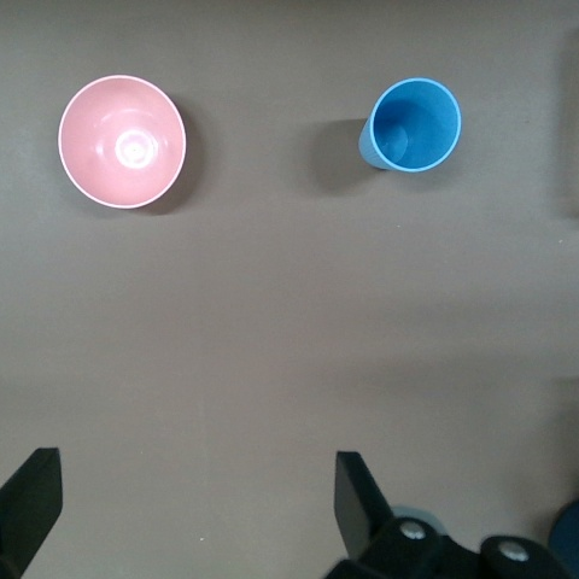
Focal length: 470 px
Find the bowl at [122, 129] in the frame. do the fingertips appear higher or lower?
In the frame, the fingertips appear lower than the bowl at [122, 129].
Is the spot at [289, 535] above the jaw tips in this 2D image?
No.
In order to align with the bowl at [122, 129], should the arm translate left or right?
Left, as far as I can tell.
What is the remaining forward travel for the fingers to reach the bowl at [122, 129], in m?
That'd be 0.388 m.
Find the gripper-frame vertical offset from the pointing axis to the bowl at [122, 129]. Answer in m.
Move the gripper 0.199 m up.
